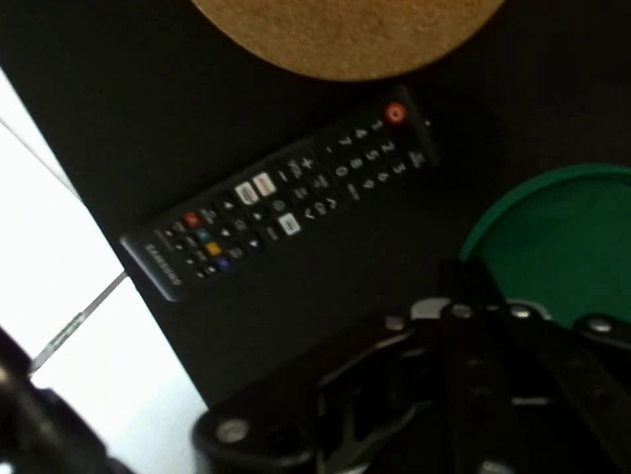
To centre the black remote, which direction would be productive to pan, left or right? left
If a printed copy of the photo were rotated by 180 degrees twice, where would the black remote be, left or right? left
